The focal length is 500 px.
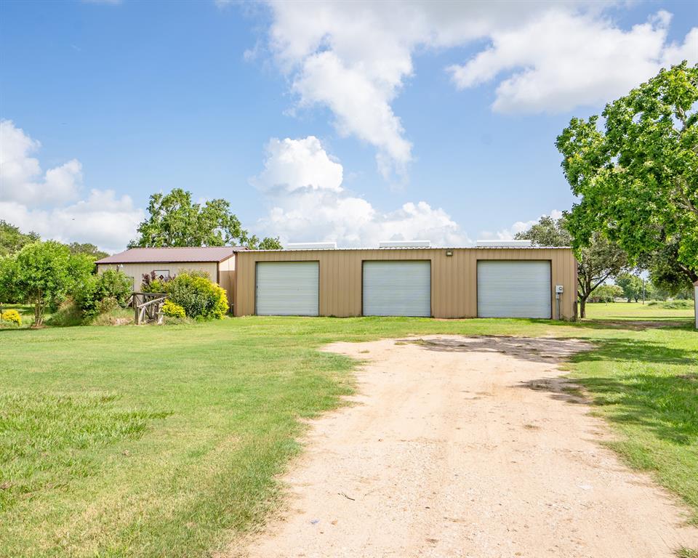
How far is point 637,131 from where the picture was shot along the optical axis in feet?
48.5

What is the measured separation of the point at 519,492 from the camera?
13.4 feet

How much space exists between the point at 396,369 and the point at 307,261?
1996cm

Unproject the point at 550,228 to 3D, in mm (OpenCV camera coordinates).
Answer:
(17171, -4316, 42688)

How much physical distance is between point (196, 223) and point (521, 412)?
53090mm

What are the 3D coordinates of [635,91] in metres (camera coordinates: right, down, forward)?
(8.85, -5.80, 15.41)

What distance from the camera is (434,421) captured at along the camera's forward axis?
6.26 m

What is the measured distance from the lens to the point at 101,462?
15.1 ft

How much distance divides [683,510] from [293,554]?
2942 mm

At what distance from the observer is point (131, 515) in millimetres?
3561

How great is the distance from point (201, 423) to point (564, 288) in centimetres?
2501

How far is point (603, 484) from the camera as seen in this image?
4.26m

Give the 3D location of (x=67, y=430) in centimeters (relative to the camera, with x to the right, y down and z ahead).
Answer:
(-310, 167, 550)

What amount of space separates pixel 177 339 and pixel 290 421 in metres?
11.1

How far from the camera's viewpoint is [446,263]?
27.8m

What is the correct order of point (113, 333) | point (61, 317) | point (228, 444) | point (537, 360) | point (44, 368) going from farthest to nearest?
1. point (61, 317)
2. point (113, 333)
3. point (537, 360)
4. point (44, 368)
5. point (228, 444)

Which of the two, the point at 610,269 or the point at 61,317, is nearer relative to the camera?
the point at 61,317

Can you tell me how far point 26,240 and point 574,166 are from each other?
2166 inches

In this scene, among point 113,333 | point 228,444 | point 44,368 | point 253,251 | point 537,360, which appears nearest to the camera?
point 228,444

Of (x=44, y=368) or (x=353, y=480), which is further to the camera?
(x=44, y=368)

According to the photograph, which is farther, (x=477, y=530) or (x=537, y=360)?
(x=537, y=360)

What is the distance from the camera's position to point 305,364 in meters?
10.4

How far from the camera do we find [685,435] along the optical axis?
18.6ft
